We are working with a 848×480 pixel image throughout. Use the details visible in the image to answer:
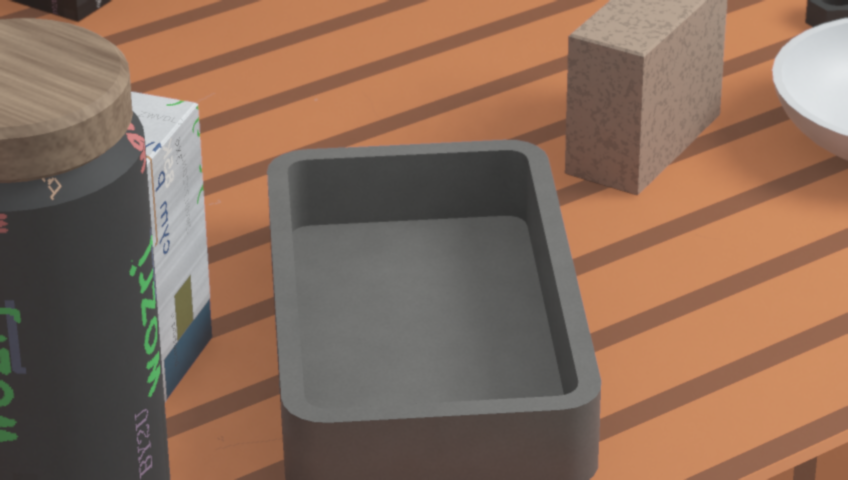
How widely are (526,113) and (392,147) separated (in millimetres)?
87

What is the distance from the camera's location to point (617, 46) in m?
0.839

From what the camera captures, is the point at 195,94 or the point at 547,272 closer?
the point at 547,272

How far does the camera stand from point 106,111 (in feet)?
2.013

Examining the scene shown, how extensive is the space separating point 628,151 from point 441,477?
0.171 meters

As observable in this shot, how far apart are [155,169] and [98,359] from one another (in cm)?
10.3

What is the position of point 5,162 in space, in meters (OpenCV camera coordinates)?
(-0.096, -0.018, 0.605)

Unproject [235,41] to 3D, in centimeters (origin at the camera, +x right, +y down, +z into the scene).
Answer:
(-6.9, -7.2, 95.5)

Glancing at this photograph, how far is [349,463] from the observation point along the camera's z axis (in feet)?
2.368

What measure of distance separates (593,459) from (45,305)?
182 mm

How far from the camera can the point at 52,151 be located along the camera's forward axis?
1.990ft

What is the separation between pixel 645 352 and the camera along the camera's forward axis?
78.9 cm

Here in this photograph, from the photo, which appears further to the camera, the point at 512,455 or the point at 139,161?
the point at 512,455

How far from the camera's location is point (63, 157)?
1.998 ft

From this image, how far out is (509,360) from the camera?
78.0 centimetres

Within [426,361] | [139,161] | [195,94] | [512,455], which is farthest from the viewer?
[195,94]

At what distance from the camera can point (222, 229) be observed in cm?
84.8
